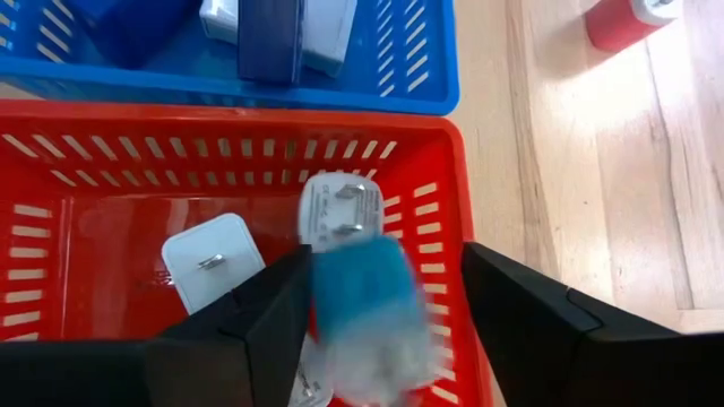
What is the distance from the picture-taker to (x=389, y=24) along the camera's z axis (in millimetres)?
168

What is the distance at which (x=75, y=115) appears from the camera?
0.097m

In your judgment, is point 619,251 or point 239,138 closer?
point 239,138

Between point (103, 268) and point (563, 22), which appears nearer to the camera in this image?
point (103, 268)

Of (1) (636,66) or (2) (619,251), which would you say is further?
(1) (636,66)

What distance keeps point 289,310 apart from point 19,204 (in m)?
0.112

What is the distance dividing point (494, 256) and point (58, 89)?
0.130m

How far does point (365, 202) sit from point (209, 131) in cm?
5.4

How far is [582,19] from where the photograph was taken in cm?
22.8

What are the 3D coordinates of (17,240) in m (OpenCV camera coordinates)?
(-0.117, 0.014, 0.125)

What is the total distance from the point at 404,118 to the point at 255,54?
0.049 meters

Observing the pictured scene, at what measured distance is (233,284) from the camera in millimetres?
106

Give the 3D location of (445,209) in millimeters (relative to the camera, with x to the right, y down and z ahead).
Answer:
(29, 3, 126)

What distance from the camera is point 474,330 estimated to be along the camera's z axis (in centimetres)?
11.1

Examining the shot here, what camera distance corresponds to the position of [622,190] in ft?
0.702

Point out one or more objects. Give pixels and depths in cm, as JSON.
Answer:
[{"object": "blue timer", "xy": [368, 311], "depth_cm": 10.5}, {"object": "red basket", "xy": [68, 170], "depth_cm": 12.5}]

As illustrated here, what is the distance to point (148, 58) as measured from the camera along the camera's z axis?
156 millimetres

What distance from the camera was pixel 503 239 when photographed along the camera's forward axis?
18.8cm
